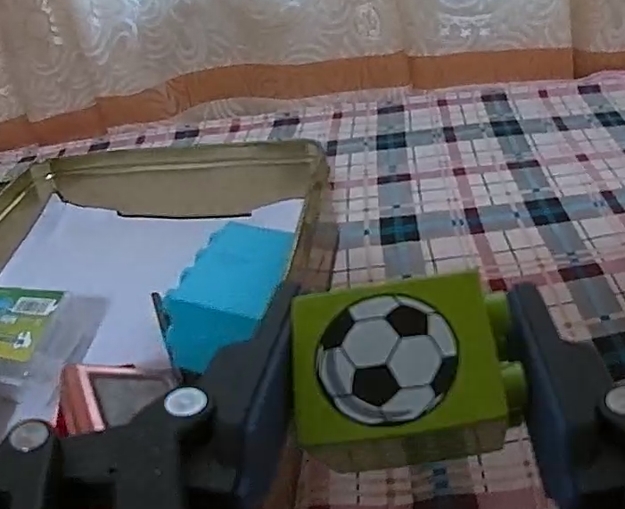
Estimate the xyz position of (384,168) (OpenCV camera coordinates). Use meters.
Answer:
(0.047, -0.056, 0.353)

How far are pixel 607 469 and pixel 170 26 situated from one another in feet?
1.533

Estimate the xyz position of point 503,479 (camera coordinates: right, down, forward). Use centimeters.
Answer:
(6.1, 7.9, 16.7)

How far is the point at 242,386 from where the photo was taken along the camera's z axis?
0.090m

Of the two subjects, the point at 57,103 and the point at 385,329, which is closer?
the point at 385,329

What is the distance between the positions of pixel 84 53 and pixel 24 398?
13.20 inches

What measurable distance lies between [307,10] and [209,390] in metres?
0.385

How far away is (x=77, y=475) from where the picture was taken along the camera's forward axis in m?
0.075

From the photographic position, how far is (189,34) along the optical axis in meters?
0.446

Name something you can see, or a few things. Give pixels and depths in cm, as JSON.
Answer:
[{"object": "green block", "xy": [397, 369], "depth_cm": 9.8}, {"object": "gold tin", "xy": [190, 166], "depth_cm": 30.9}, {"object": "green packet", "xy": [7, 313], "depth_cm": 22.9}, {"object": "blue block", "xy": [234, 296], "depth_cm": 18.9}]

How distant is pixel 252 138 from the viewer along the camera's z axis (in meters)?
0.426

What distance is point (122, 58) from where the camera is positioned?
0.436 meters

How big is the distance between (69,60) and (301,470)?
1.346ft

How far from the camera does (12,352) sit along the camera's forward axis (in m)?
0.209

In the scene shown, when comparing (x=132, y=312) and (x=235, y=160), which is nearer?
(x=132, y=312)

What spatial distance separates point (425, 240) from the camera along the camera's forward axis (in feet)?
0.935

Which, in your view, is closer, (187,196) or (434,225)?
(434,225)

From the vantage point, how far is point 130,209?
333 millimetres
